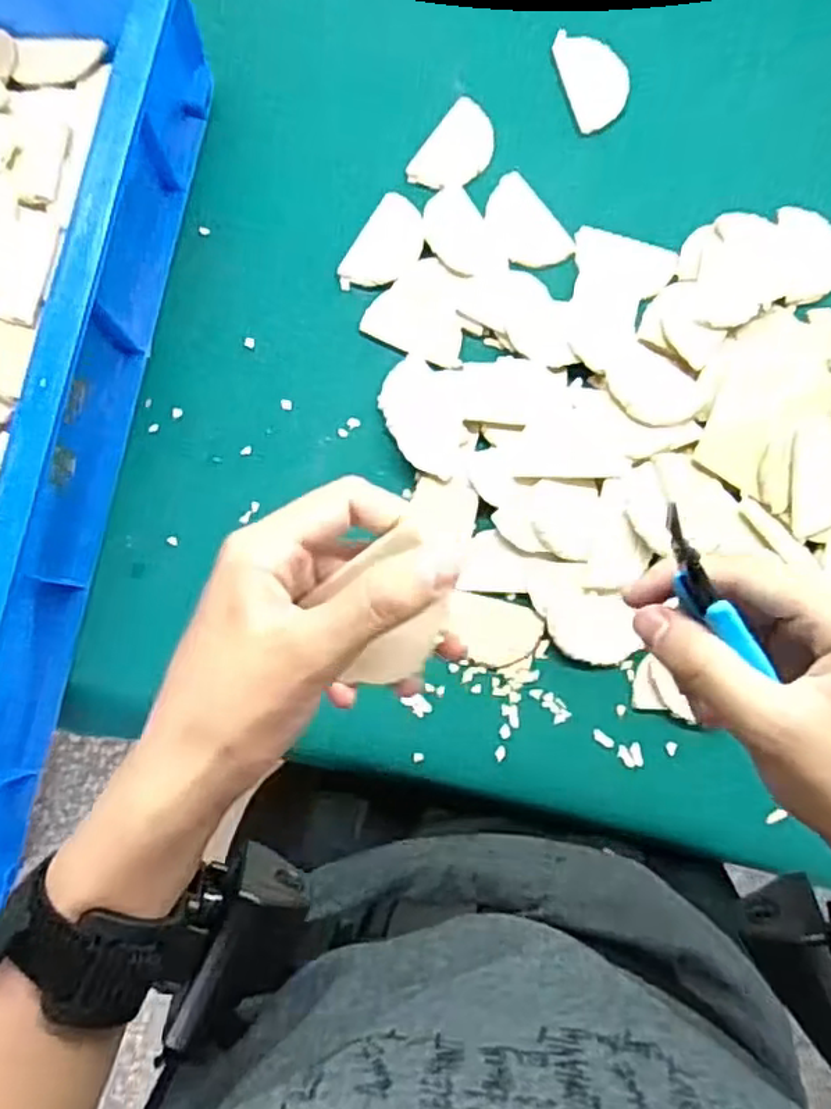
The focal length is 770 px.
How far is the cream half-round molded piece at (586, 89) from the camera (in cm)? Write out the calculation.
Edge pixels: (562, 29), (600, 132)
Real span ≈ 7.8 cm
Span in the image = sqrt((600 - 562)^2 + (132 - 29)^2) = 110 px
Distance = focal length * real span / span in the image = 770 * 7.8 / 110 = 54.6 cm
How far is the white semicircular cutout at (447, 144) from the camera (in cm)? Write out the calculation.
Edge pixels: (475, 102), (411, 184)
Real span ≈ 7.3 cm
Span in the image = sqrt((475 - 411)^2 + (184 - 102)^2) = 104 px
Distance = focal length * real span / span in the image = 770 * 7.3 / 104 = 54.0 cm
